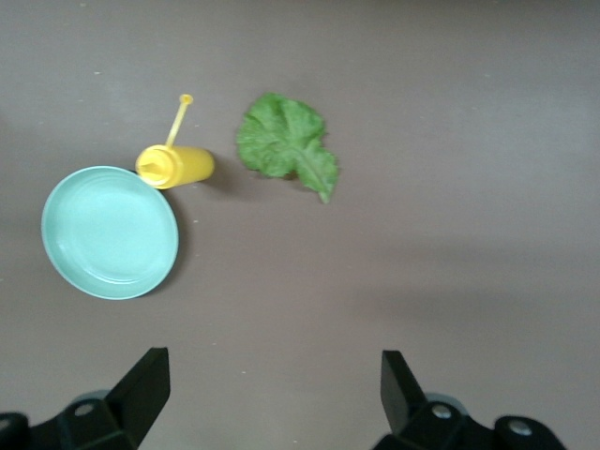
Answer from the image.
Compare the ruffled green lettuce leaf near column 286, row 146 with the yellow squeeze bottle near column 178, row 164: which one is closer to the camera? the yellow squeeze bottle
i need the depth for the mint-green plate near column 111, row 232 0.542 meters
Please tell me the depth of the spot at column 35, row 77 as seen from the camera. 0.511 meters
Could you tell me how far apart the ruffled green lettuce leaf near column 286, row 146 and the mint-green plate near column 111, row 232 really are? 0.293 meters
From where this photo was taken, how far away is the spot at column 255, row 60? 0.500 meters
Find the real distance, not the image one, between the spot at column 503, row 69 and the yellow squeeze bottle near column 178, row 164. 0.449 meters
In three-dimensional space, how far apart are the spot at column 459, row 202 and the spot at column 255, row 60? 0.355 meters
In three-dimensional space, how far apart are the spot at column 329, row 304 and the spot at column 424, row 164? 0.251 meters
